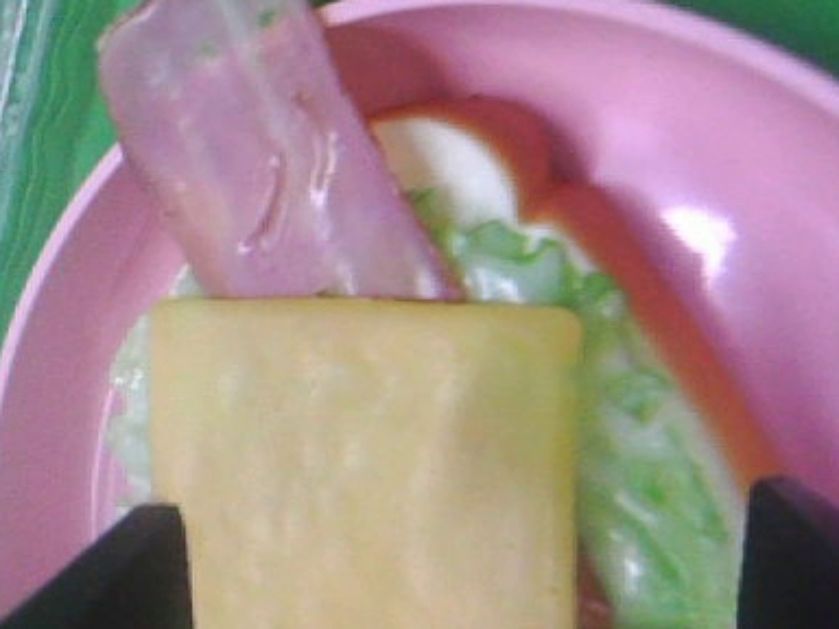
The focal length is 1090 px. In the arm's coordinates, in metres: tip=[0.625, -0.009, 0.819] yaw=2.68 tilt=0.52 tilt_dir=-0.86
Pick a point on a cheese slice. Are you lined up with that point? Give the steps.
Cheese slice: pixel (363, 457)
Going straight down, the gripper lands at: (584, 456)
Offset right in the image ~ -0.036 m
Offset up in the image ~ -0.006 m
Image right, in the arm's axes = (cos(yaw), sin(yaw)) = (cos(2.68), sin(2.68)) = (-0.895, 0.445)
Image up, in the arm's axes = (-sin(yaw), cos(yaw)) = (-0.445, -0.895)
Move = offset right * image right + offset up * image up = -0.036 * (-0.895, 0.445) + (-0.006) * (-0.445, -0.895) = (0.035, -0.011) m
Goal = tip + move = (0.625, -0.009) + (0.035, -0.011) = (0.660, -0.020) m
Length of the move = sqrt(0.035**2 + (-0.011)**2) = 0.037 m
Lined up (within 0.02 m)? 0.037 >= 0.02, so no
